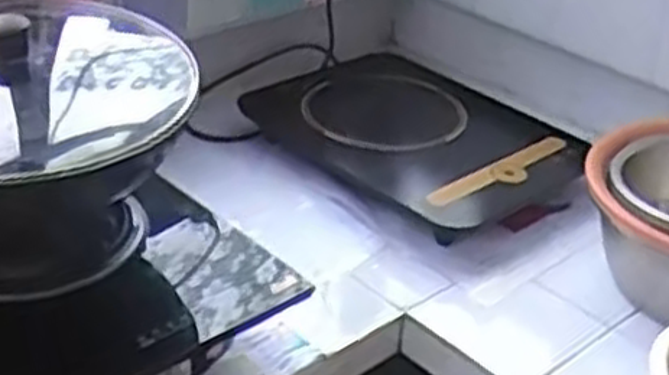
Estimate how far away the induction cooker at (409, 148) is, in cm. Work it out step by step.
Endpoints: (239, 99), (582, 167)
True size ≈ 44.4 cm
Size in the image = √((582 - 239)² + (167 - 99)²) = 350 px
Focal length ≈ 990 px
Depth = focal length · true size / size in the image = 990 · 44.4 / 350 = 125.6 cm
